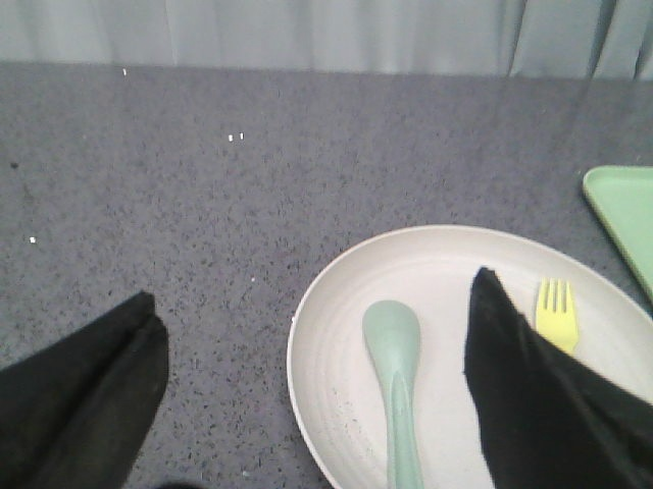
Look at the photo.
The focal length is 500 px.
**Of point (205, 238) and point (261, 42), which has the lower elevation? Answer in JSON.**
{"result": "point (205, 238)"}

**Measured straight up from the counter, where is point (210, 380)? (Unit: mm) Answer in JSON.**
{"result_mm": 0}

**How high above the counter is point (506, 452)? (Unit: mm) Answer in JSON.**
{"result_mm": 181}

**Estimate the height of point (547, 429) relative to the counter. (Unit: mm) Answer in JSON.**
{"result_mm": 197}

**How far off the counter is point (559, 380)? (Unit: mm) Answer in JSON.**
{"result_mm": 205}

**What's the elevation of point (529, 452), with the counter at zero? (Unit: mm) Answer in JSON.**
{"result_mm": 189}

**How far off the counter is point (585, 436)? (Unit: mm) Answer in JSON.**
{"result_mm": 205}

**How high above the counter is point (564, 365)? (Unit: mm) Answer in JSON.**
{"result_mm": 205}

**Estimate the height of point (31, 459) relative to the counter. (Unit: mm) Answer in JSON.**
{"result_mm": 206}

